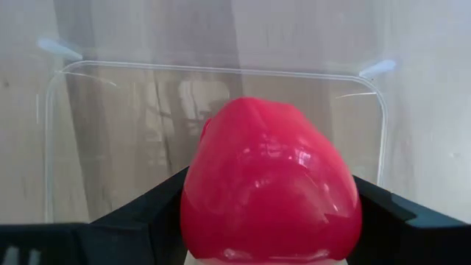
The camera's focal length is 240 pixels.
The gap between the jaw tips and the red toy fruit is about 1.8 inches.
